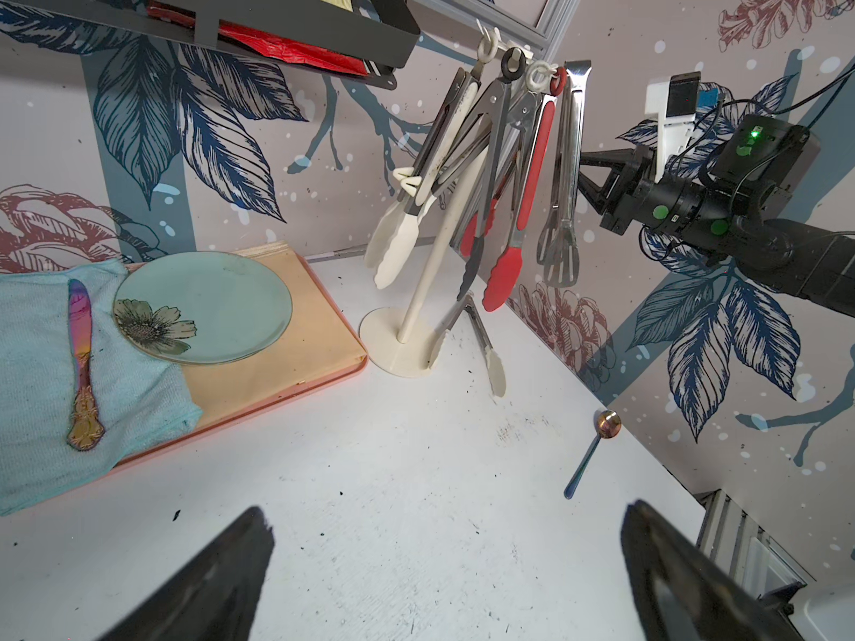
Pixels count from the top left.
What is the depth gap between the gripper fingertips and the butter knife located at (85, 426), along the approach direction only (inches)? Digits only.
8.0
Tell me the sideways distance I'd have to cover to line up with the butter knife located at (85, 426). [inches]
13.4 to the left
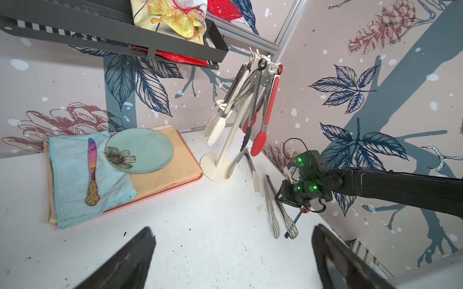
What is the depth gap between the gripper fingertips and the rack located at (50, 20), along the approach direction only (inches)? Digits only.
8.6
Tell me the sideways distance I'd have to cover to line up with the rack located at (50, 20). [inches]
10.2 to the left
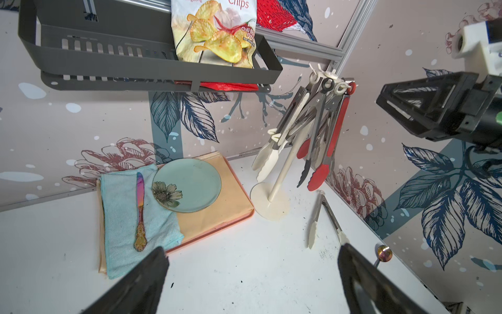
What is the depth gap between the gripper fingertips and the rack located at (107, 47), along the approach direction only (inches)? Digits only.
11.0
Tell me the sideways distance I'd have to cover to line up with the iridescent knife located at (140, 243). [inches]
9.8 to the left
